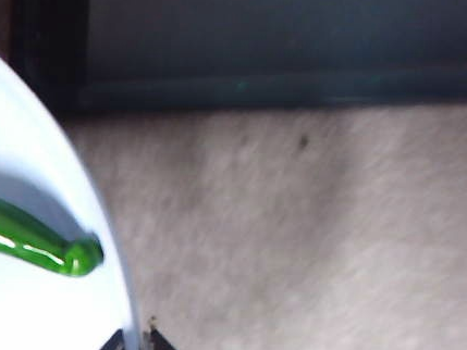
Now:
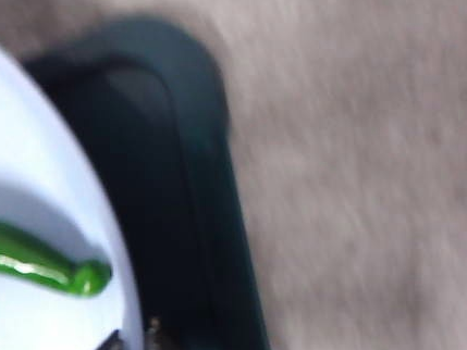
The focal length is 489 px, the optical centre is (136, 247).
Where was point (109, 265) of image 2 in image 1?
moved
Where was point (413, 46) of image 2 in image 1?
out of view
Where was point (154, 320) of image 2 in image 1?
moved
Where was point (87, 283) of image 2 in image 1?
moved
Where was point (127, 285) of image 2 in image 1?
moved
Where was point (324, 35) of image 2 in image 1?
out of view
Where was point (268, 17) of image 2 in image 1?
out of view
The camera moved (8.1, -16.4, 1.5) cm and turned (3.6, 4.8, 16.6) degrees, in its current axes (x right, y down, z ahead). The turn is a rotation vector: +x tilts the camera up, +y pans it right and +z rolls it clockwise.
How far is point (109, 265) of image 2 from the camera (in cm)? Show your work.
In image 1: it moved, so can't triangulate
Estimated depth ~ 13.3 cm
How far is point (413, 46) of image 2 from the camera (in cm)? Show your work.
In image 1: out of view, so can't triangulate
Estimated depth ~ 10.5 cm
